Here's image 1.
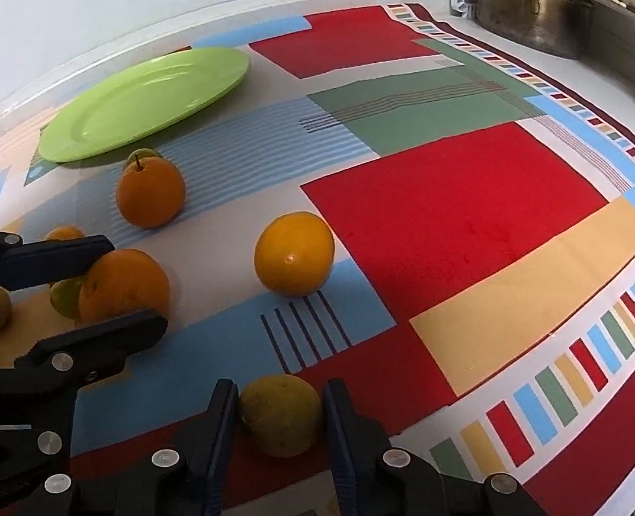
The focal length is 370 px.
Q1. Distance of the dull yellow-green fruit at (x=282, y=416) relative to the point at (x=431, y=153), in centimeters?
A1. 18.6 centimeters

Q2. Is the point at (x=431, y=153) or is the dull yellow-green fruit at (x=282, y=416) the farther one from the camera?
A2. the point at (x=431, y=153)

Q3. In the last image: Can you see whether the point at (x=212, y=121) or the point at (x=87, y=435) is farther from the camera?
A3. the point at (x=212, y=121)

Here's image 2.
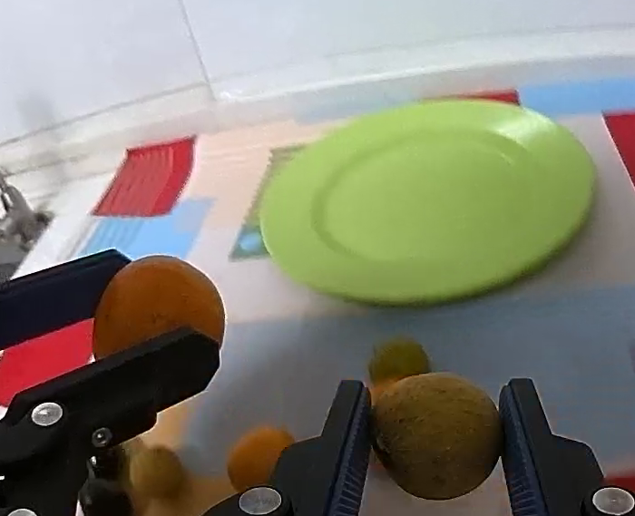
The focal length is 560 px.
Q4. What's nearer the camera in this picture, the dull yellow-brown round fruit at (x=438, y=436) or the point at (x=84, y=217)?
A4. the dull yellow-brown round fruit at (x=438, y=436)

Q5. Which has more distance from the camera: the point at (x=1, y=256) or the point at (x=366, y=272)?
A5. the point at (x=1, y=256)

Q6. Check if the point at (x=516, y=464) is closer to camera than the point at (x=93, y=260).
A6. yes

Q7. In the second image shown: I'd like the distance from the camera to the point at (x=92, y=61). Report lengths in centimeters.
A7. 50.5 centimeters

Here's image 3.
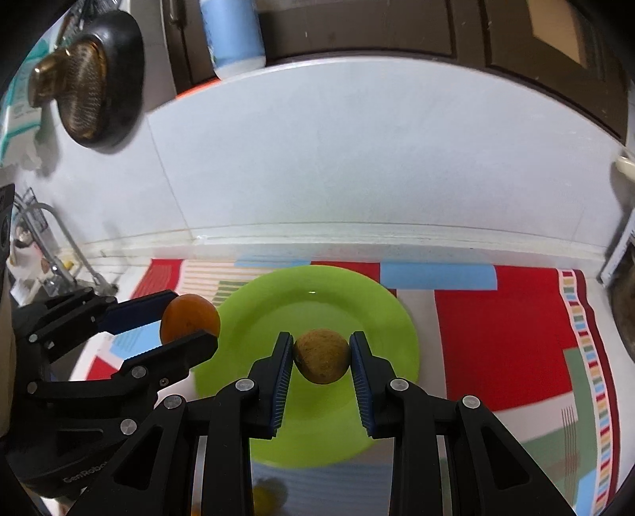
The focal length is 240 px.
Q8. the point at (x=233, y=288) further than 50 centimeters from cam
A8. no

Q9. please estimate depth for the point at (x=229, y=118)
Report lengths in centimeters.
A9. 20.7 centimeters

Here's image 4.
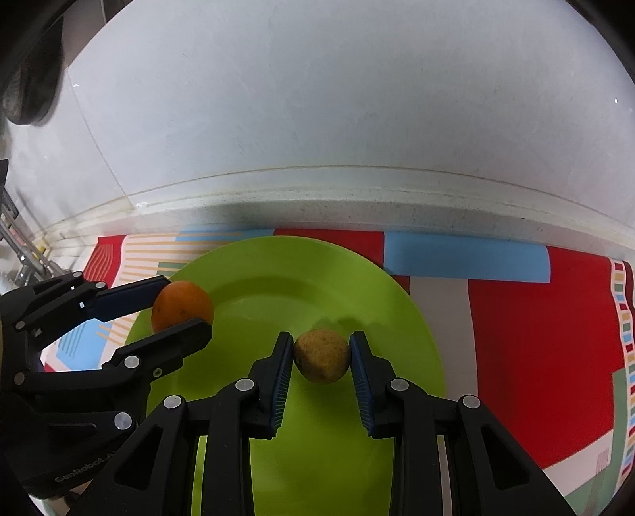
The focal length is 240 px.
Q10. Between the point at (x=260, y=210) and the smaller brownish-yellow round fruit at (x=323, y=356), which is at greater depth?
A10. the point at (x=260, y=210)

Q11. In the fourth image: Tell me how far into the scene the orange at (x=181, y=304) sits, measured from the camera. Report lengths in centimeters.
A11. 11.9 centimeters

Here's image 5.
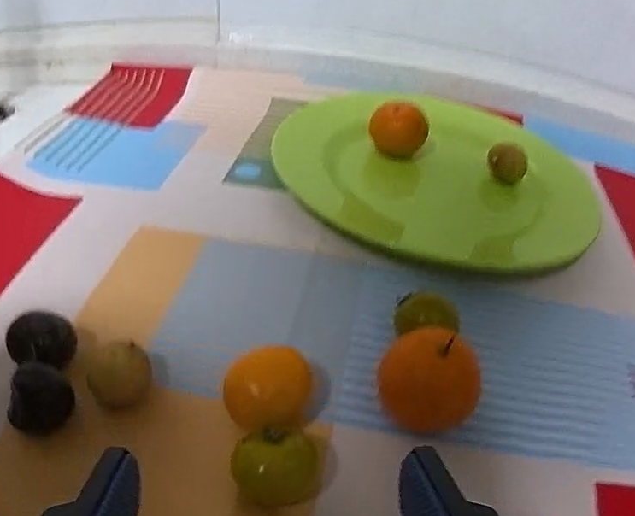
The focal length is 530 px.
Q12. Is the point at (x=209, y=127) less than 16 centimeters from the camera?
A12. no

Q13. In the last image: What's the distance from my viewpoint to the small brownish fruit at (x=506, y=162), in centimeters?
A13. 33.8 centimeters

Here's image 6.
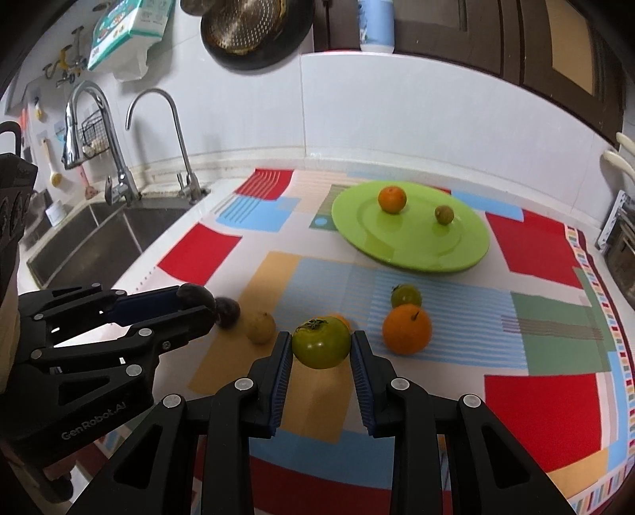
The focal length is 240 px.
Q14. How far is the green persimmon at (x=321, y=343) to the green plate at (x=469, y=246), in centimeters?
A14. 25.3 centimeters

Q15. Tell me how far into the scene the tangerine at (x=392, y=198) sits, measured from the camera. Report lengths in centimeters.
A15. 31.5 centimeters

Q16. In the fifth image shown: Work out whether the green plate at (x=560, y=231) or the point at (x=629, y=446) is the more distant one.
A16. the green plate at (x=560, y=231)

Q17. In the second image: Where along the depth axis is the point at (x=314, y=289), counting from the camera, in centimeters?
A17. 31.3 centimeters

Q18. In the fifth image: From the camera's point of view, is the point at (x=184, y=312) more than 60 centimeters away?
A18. no

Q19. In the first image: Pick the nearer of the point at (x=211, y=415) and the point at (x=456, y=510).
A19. the point at (x=456, y=510)

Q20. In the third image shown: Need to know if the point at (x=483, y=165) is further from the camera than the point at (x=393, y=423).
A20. yes

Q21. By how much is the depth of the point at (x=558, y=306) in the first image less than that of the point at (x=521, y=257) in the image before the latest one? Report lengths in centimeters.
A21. 12.0 centimeters

